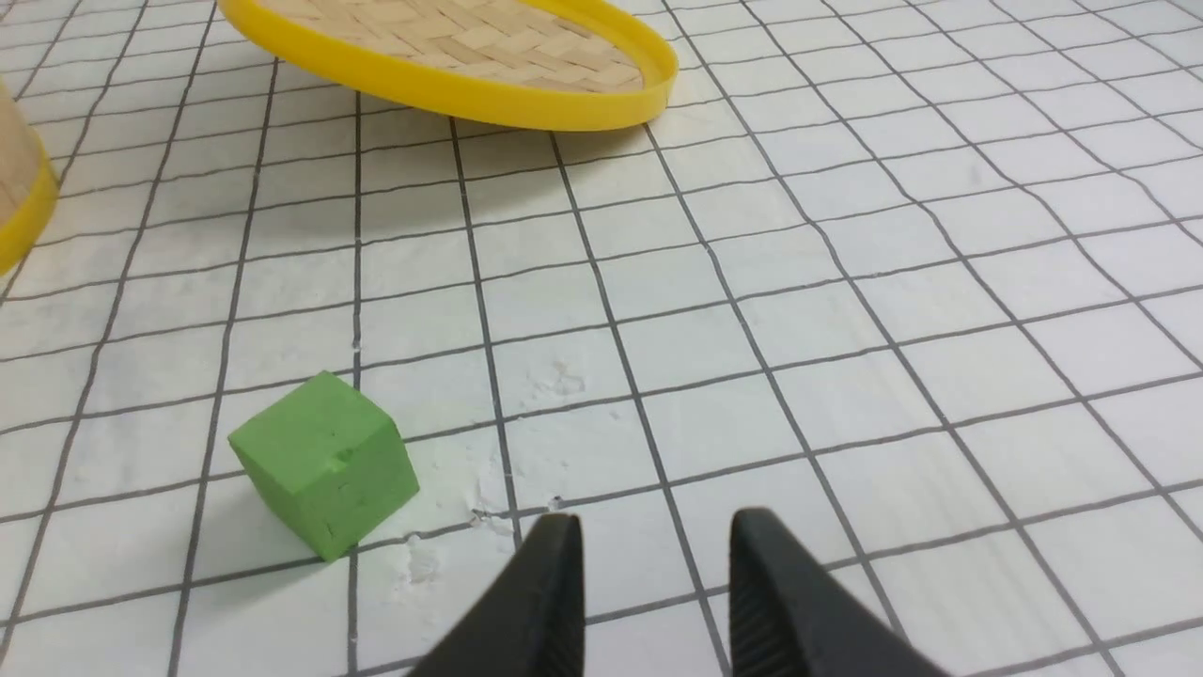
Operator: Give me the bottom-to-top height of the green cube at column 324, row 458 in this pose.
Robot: 35 mm
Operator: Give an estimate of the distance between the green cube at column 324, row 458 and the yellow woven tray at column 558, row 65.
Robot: 297 mm
